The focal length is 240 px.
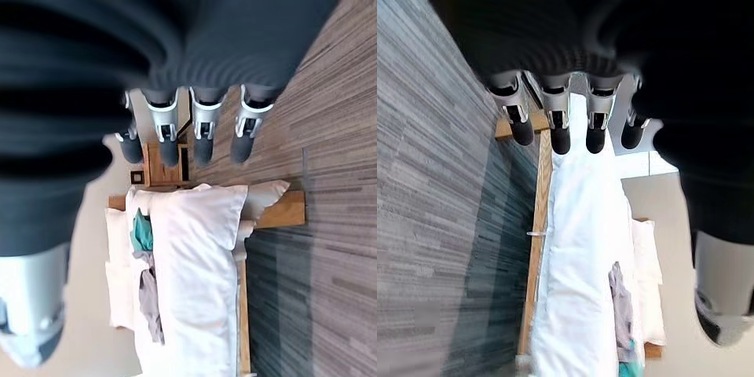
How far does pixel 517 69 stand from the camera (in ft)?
0.298

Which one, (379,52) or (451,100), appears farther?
(451,100)

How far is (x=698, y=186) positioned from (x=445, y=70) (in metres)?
1.197

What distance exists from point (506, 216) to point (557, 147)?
1.151m

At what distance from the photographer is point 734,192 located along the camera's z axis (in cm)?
6.6

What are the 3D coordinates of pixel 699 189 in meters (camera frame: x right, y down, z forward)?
(0.043, 0.000, 0.074)

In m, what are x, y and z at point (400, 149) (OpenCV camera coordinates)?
(-0.503, -0.120, 0.836)

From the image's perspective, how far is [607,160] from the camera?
1.126m

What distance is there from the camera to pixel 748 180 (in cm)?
6.1

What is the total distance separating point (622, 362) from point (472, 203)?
0.857m

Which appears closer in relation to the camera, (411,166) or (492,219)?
(411,166)

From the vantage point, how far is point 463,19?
77mm

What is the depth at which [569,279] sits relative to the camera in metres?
0.855

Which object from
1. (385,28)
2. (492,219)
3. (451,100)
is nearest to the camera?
(385,28)

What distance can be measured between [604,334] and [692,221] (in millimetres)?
840

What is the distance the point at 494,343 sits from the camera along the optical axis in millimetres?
1086

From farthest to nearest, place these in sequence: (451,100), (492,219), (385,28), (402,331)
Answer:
(492,219) > (451,100) > (385,28) > (402,331)

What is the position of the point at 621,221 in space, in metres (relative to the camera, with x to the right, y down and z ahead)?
(0.254, 0.152, 1.089)

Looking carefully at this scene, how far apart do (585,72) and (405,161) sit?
0.902 m

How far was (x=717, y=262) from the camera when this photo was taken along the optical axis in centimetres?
8.4

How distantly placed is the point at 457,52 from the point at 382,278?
918 millimetres

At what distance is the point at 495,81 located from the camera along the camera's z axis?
0.355ft

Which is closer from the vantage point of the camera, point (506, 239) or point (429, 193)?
point (429, 193)
